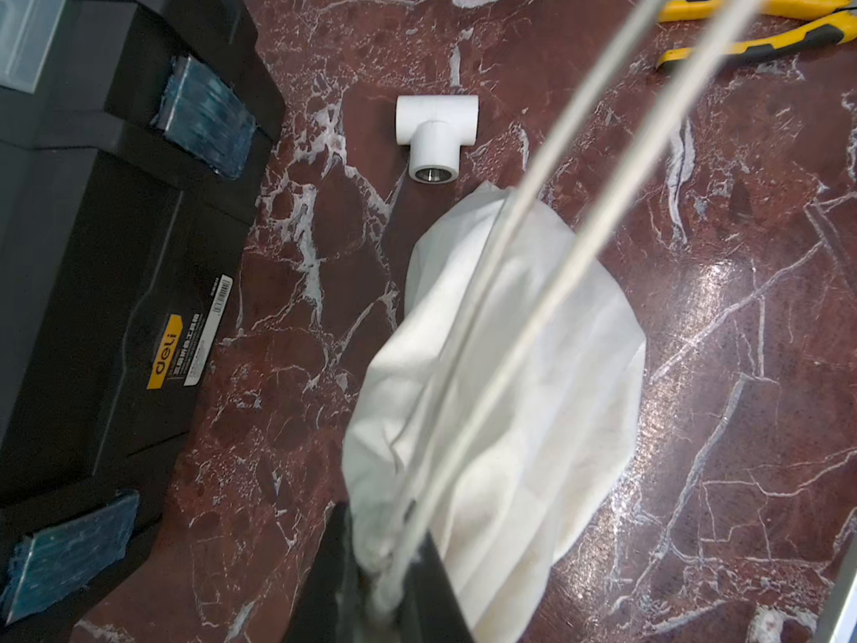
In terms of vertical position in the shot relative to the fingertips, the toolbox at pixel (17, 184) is further up.
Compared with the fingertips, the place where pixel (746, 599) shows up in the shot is lower.
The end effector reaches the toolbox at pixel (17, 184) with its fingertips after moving 16.7 cm to the left, 3.6 cm up and 13.2 cm forward.
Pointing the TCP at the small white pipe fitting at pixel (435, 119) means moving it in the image up.
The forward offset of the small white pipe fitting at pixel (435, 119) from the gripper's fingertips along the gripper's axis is 26.9 cm.
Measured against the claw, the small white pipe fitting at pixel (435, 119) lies right.
